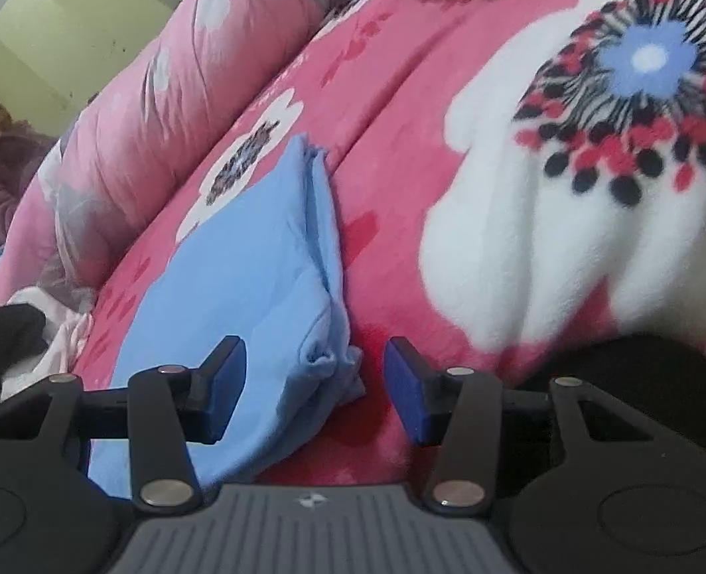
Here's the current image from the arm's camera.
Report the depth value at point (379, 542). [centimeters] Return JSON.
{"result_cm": 5.3}
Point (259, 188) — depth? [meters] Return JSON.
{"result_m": 0.379}
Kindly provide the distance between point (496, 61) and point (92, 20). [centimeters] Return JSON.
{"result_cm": 246.9}
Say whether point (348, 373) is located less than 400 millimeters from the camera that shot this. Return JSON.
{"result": true}
